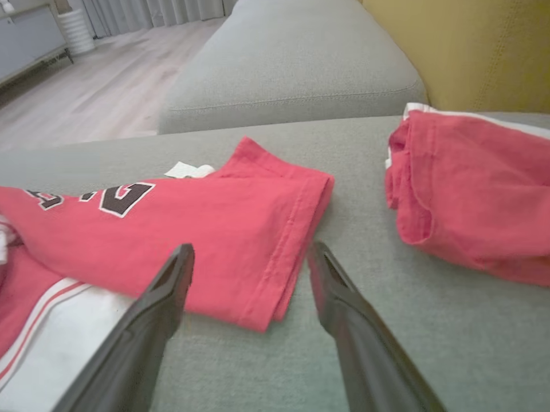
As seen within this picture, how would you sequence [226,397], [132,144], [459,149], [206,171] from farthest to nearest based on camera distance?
[132,144], [206,171], [459,149], [226,397]

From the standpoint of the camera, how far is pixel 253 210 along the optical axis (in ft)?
0.714

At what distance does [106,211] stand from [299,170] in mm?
177

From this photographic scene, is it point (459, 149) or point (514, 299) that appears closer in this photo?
point (514, 299)

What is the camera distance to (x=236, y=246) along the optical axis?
0.651 ft

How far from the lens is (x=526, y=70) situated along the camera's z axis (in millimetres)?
444

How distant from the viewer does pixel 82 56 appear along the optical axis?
8.922 feet

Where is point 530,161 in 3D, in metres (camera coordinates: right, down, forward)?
(0.193, -0.034, 0.228)

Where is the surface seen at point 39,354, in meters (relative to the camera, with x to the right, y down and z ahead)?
(-0.153, 0.096, 0.158)

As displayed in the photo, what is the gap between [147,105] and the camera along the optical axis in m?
1.535

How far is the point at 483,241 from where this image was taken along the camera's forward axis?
18.0 cm

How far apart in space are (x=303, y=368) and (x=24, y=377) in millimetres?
178

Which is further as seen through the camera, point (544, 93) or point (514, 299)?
point (544, 93)

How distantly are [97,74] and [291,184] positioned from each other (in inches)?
102.94

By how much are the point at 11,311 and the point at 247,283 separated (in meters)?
0.180

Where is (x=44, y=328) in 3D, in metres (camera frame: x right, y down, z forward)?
(-0.153, 0.081, 0.165)

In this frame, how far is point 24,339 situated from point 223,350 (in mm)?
139

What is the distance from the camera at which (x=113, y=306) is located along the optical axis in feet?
0.560

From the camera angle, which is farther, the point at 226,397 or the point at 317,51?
the point at 317,51

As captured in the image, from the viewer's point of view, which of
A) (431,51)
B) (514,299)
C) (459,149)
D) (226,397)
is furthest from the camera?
(431,51)

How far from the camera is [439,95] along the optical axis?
0.565 m

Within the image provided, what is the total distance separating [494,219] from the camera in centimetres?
19.0

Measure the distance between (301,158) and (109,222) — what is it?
0.199 m
